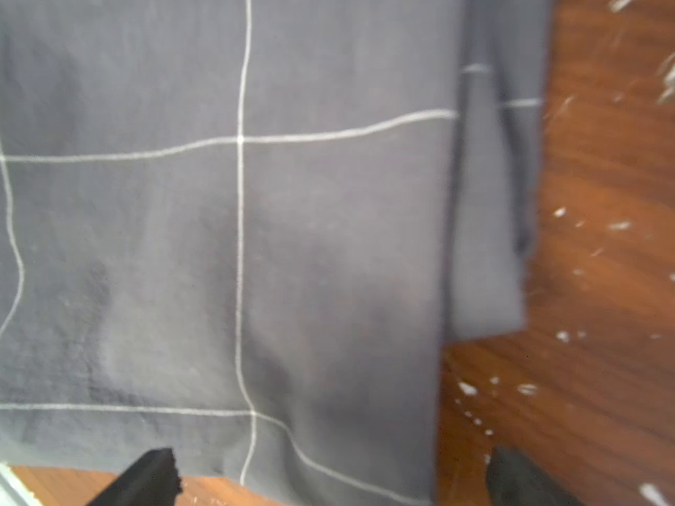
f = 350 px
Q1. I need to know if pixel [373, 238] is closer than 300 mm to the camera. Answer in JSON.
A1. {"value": true}

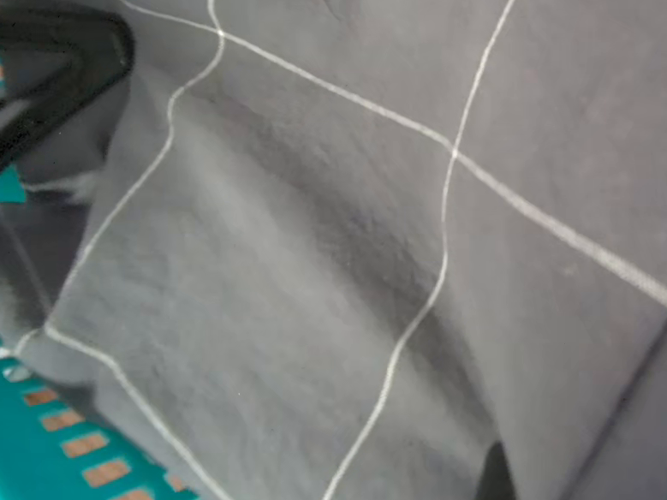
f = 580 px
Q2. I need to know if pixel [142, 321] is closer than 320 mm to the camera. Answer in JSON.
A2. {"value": true}

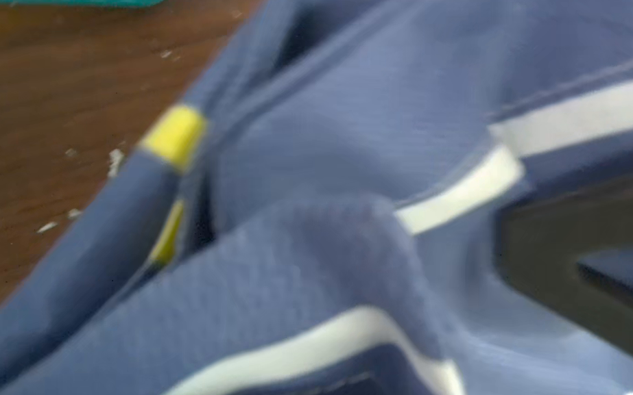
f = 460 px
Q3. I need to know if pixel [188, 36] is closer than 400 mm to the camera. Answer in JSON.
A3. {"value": true}

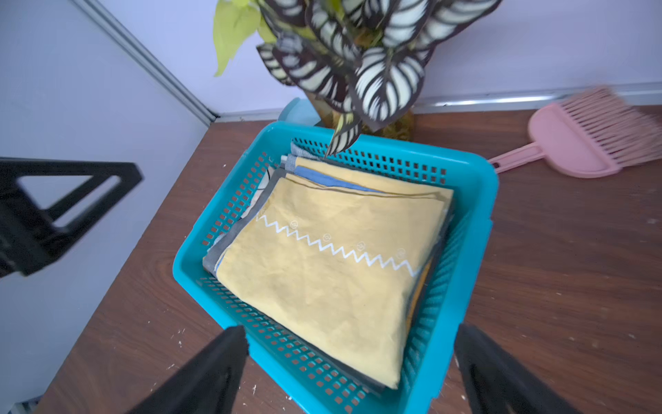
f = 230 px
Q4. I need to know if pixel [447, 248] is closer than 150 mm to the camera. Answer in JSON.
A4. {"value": false}

